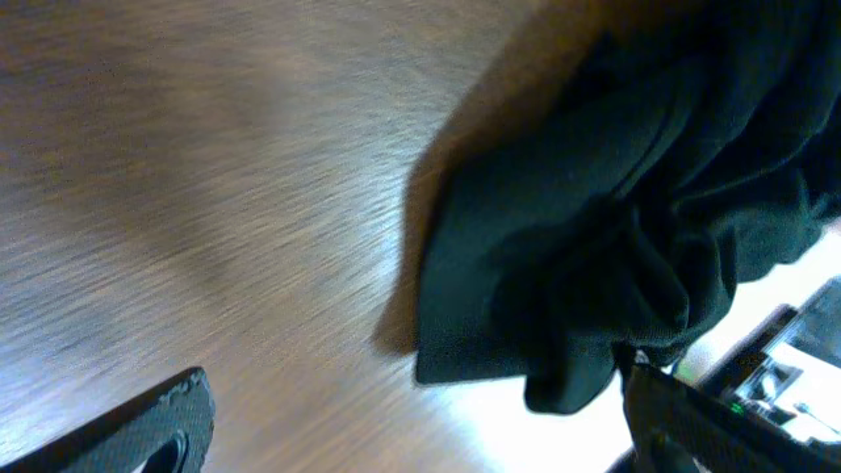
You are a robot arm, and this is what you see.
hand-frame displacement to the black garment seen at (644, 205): 7.8 cm right, then 1.7 cm up, then 6.6 cm forward.
